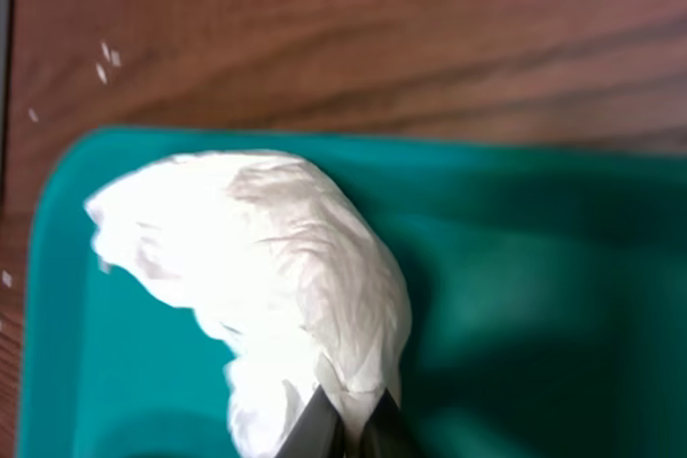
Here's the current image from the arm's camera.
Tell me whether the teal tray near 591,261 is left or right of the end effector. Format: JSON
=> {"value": "right"}
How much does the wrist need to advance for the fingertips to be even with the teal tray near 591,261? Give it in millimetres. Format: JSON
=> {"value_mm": 11}
